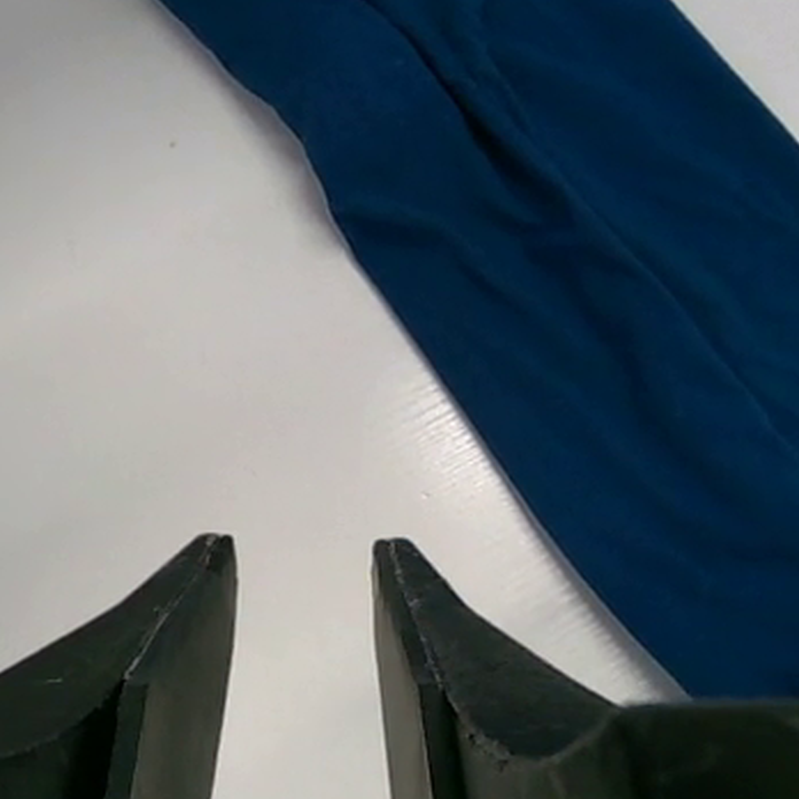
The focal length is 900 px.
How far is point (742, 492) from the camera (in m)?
0.338
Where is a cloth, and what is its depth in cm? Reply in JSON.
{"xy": [706, 375], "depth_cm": 35.0}
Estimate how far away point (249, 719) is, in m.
0.354
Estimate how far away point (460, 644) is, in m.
0.095
